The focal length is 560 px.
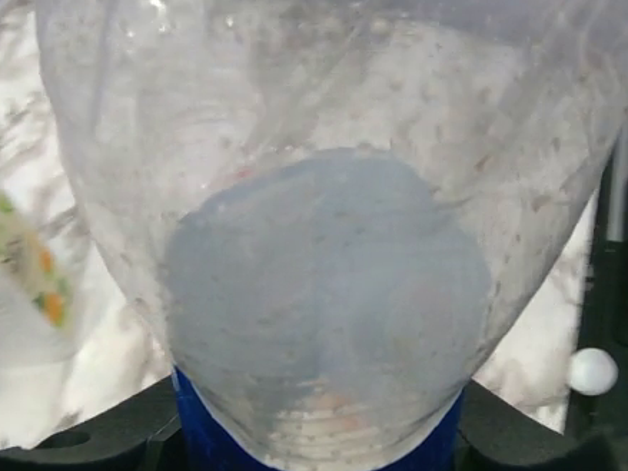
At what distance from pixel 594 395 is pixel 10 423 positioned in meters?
0.48

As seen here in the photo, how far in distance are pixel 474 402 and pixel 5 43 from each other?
2.409ft

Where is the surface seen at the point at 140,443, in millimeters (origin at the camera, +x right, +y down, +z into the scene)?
(-23, 27, 74)

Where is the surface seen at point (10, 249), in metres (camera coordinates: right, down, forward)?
(-0.196, 0.010, 0.374)

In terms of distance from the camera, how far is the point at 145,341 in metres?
0.48

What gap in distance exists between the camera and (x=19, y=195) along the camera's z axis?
561mm

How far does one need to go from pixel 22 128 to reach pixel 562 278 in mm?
567

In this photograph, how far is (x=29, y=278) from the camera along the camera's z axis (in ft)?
1.30

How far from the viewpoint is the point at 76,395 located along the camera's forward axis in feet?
1.51

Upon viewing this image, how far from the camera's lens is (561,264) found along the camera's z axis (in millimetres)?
528

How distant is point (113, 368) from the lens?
18.56 inches

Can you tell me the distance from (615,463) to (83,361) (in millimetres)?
499

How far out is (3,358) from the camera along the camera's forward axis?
0.45 metres

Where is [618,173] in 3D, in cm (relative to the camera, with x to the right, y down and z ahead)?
(32.8, -6.7, 58.4)

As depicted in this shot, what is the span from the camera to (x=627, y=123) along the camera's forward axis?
2.036 ft

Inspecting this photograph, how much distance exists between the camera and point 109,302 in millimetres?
503
